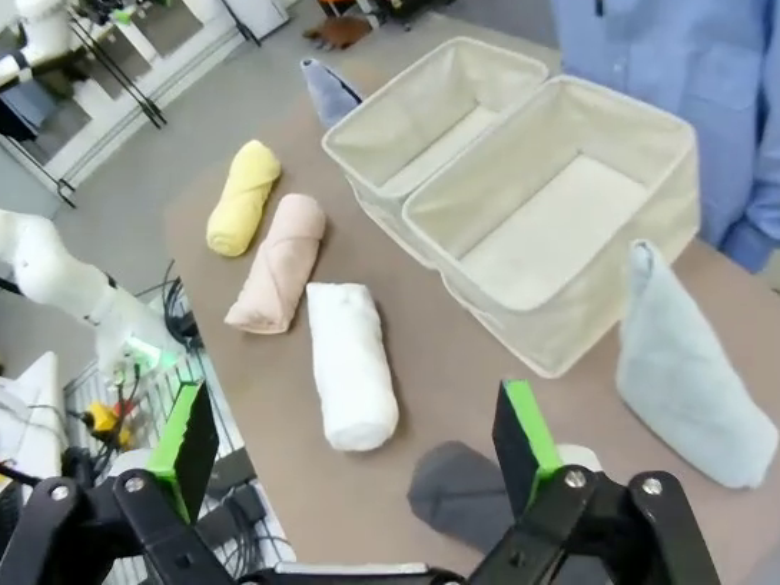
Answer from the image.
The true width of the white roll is 0.085 m.
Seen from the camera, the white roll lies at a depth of 0.557 m.
